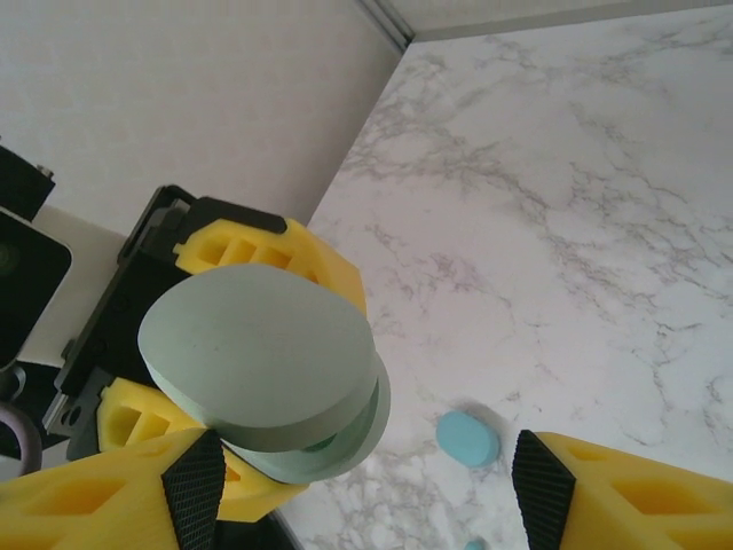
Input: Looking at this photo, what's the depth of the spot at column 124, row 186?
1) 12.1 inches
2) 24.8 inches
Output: 2
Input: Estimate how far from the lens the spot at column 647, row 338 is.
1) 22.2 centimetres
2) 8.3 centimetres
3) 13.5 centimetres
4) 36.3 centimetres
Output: 4
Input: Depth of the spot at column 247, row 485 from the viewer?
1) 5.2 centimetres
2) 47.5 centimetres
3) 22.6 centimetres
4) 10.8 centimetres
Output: 4
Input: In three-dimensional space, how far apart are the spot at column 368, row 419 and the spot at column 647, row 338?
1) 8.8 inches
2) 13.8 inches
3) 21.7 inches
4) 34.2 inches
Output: 2
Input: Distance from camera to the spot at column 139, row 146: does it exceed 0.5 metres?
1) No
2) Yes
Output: 2
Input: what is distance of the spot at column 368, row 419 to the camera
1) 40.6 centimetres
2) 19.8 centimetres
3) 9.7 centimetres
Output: 3
